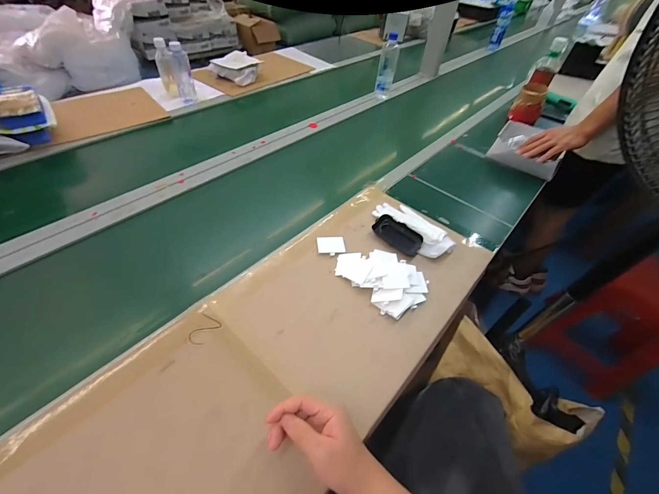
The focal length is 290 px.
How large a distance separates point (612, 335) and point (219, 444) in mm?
1634

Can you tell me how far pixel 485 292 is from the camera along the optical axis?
151.3 centimetres

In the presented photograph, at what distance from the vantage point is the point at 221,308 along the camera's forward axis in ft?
1.676

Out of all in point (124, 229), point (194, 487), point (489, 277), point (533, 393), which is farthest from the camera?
point (489, 277)

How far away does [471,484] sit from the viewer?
441mm

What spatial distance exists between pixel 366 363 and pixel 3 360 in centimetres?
77.7

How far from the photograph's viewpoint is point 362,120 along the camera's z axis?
3.717 feet

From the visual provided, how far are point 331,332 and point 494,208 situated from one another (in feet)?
2.252

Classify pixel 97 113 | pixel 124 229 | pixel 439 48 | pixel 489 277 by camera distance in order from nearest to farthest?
pixel 124 229 → pixel 97 113 → pixel 439 48 → pixel 489 277

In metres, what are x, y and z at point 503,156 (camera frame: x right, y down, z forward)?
(0.530, -0.276, 0.891)

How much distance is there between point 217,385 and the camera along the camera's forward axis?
0.418m

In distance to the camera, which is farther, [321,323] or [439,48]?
[439,48]

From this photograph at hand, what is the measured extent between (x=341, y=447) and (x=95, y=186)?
3.626 ft

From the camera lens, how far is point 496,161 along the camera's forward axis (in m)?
0.907

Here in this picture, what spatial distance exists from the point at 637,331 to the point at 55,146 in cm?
214.5

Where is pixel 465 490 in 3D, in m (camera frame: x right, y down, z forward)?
(0.205, 0.365, 0.439)

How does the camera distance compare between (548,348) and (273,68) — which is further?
(273,68)

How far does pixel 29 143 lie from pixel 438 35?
1535 mm

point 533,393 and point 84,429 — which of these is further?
point 533,393

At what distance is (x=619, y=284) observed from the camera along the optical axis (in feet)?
4.059

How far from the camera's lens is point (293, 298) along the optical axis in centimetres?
54.0

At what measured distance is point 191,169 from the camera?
31.30 inches

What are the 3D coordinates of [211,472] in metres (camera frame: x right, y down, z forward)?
(-0.147, 0.280, 0.364)
